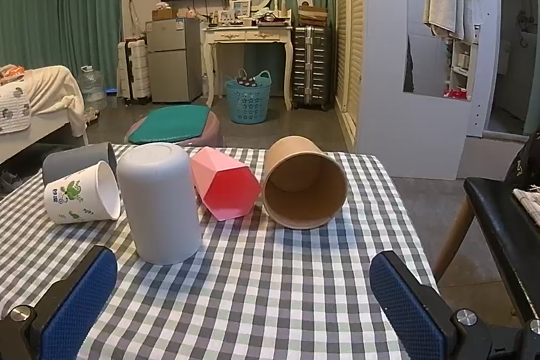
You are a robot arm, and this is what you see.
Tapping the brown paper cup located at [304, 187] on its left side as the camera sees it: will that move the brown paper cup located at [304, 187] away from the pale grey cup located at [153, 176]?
Yes.
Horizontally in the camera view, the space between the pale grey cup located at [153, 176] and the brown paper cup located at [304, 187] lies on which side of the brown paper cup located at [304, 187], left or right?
Left.
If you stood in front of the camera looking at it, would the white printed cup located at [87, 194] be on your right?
Yes.
